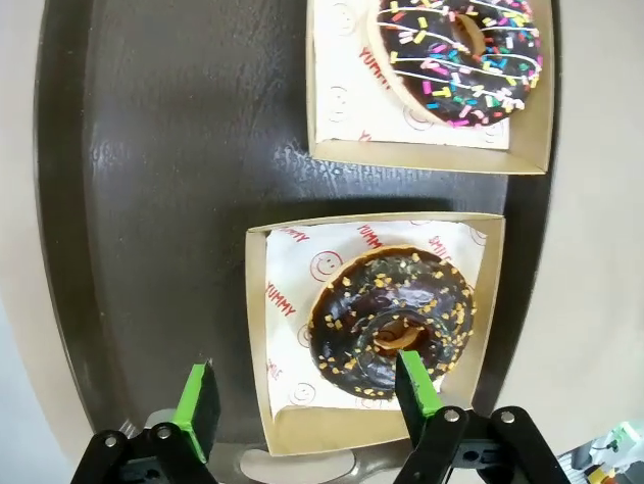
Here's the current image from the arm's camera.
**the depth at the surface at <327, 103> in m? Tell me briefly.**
Measured from the camera, the surface at <327, 103> is 0.176 m away.

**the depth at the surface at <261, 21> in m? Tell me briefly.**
Measured from the camera, the surface at <261, 21> is 0.168 m away.

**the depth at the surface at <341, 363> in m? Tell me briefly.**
Measured from the camera, the surface at <341, 363> is 0.187 m away.

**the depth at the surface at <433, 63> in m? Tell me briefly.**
Measured from the camera, the surface at <433, 63> is 0.143 m away.

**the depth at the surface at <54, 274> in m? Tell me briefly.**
Measured from the camera, the surface at <54, 274> is 0.167 m away.

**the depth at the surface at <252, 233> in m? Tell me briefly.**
Measured from the camera, the surface at <252, 233> is 0.179 m away.

